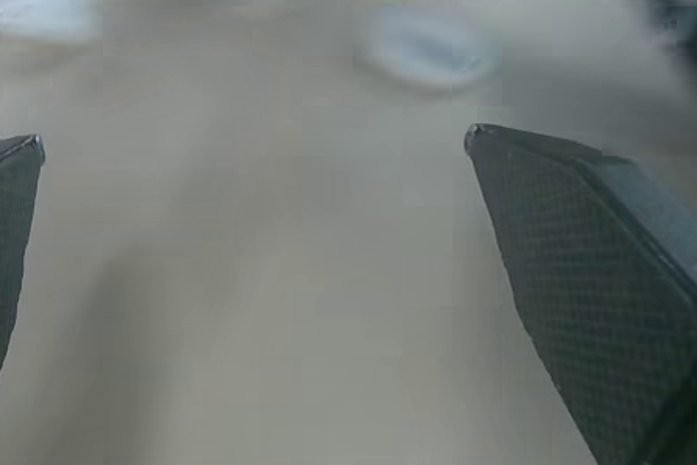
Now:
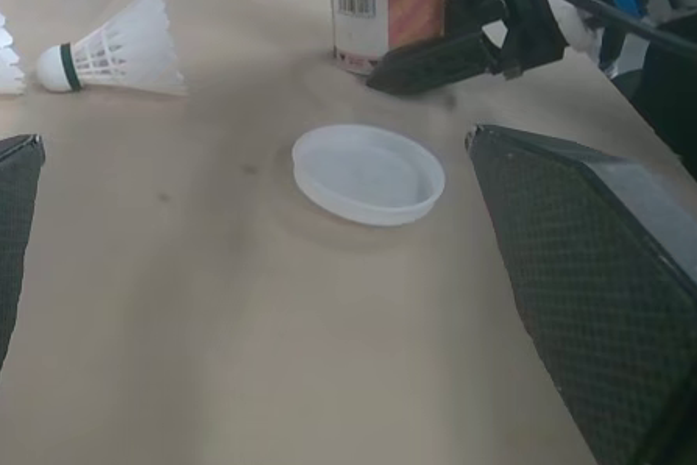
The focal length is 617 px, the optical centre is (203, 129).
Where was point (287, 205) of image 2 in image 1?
[369, 65]
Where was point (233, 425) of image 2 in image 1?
[328, 185]
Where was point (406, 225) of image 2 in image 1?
[461, 89]
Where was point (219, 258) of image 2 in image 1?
[316, 93]
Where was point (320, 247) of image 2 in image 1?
[393, 95]
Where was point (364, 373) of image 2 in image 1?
[420, 171]
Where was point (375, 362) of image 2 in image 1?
[429, 166]
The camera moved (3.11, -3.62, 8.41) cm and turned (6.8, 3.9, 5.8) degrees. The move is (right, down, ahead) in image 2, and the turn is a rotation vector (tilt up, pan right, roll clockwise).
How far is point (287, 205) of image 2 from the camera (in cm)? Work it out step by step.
In image 1: (369, 65)
Lens distortion: small
With the camera's turn undone = (369, 65) rotated by (-6.8, -3.9, -5.8) degrees = (320, 125)
Parallax in y = 125 - 205 = -80 px
Pixels from centre = 125 - 129 = -4 px
Depth = (focal length * move down - pixels from centre * move ahead) / parallax = (617 * (-3.62) - (-4) * 8.41) / (-80) = (-2233.54 - (-33.64)) / (-80) = -2199.9 / (-80) = 27.5 cm
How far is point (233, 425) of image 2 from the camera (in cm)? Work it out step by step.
In image 1: (328, 185)
Lens distortion: small
With the camera's turn undone = (328, 185) rotated by (-6.8, -3.9, -5.8) degrees = (295, 248)
Parallax in y = 248 - 425 = -177 px
Pixels from centre = 248 - 129 = 119 px
Depth = (focal length * move down - pixels from centre * move ahead) / parallax = (617 * (-3.62) - 119 * 8.41) / (-177) = (-2233.54 - 1000.79) / (-177) = -3234.33 / (-177) = 18.3 cm
